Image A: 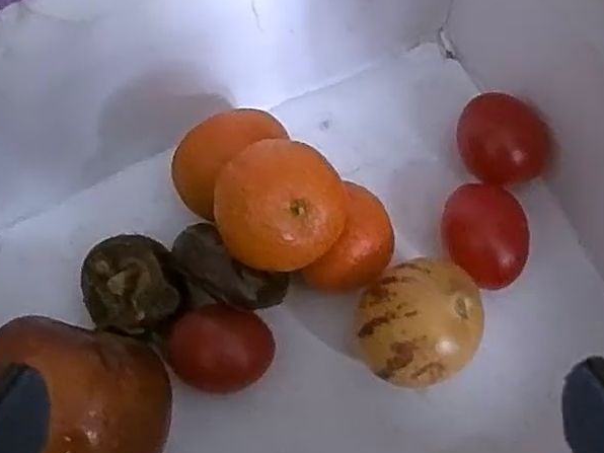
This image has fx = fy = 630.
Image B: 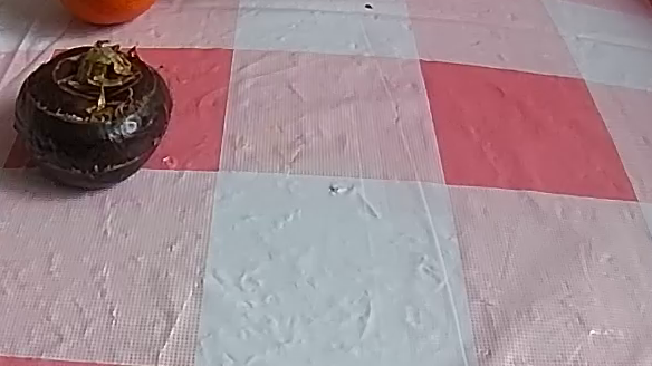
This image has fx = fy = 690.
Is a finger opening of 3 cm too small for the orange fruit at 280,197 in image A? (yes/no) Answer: yes
